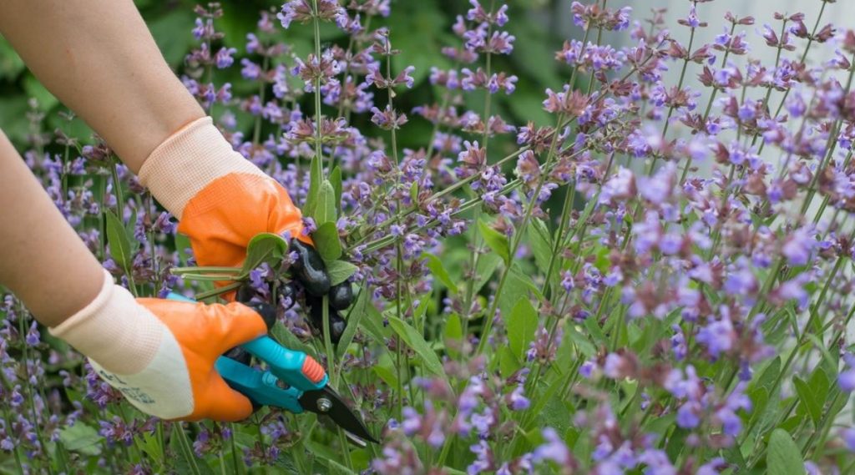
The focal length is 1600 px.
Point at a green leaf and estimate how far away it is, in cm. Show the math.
Position in the image: (354, 320)
Endpoints: (339, 358), (366, 288)
Size in the image = sqrt((366 - 339)^2 + (358 - 288)^2) = 75 px
Real size ≈ 6.0 cm
Depth = focal length * real size / size in the image = 1600 * 6.0 / 75 = 128.0 cm
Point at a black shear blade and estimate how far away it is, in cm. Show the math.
Position in the image: (336, 413)
Endpoints: (306, 391), (379, 442)
Size in the image = sqrt((379 - 306)^2 + (442 - 391)^2) = 89 px
Real size ≈ 7.0 cm
Depth = focal length * real size / size in the image = 1600 * 7.0 / 89 = 125.8 cm
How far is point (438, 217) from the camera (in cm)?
129.3
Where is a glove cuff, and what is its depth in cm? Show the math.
Position in the image: (190, 164)
Endpoints: (144, 185), (230, 145)
Size in the image = sqrt((230 - 144)^2 + (185 - 145)^2) = 95 px
Real size ≈ 8.1 cm
Depth = focal length * real size / size in the image = 1600 * 8.1 / 95 = 136.4 cm
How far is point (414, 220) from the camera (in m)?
1.325
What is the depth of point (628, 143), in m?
1.289
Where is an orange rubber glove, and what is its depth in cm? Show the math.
Position in the image: (165, 351)
Endpoints: (52, 328), (249, 400)
Size in the image = sqrt((249 - 52)^2 + (400 - 328)^2) = 210 px
Real size ≈ 15.8 cm
Depth = focal length * real size / size in the image = 1600 * 15.8 / 210 = 120.4 cm
